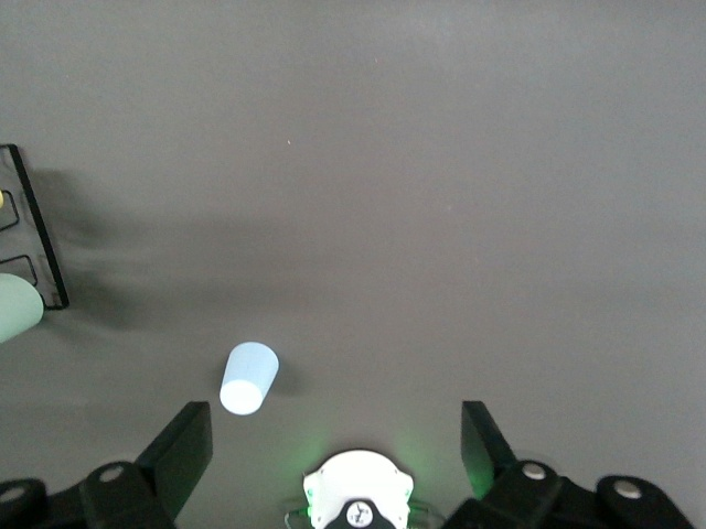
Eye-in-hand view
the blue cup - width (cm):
6.7
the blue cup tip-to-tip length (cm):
10.7
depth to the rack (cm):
57.1
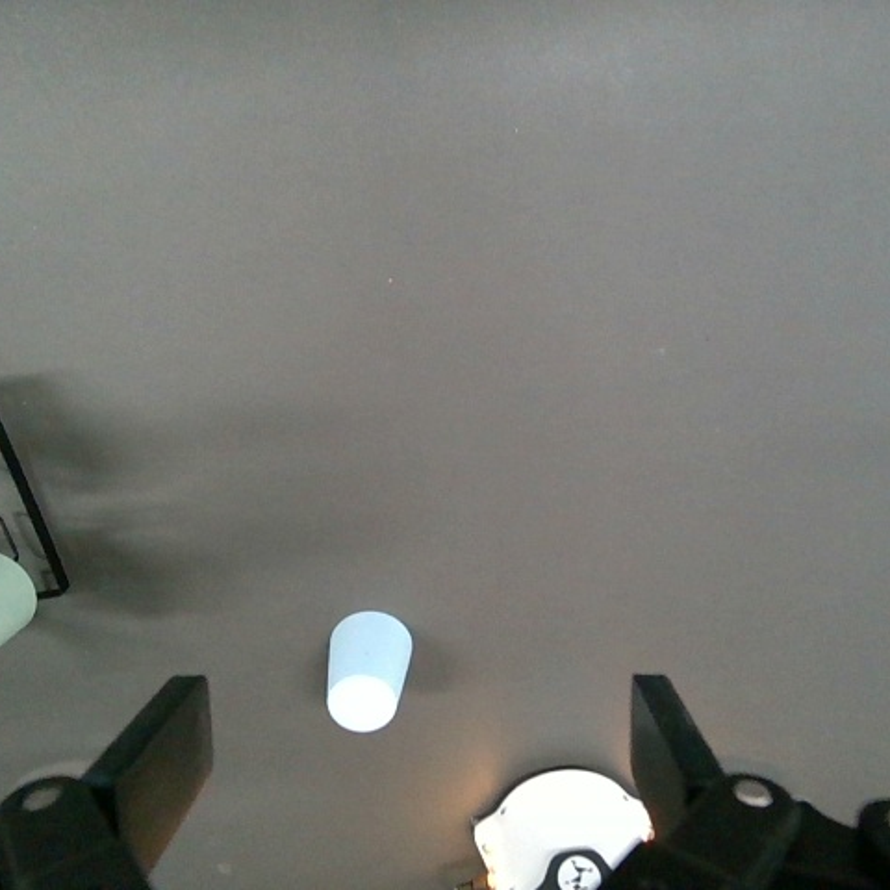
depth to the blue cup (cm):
58.8
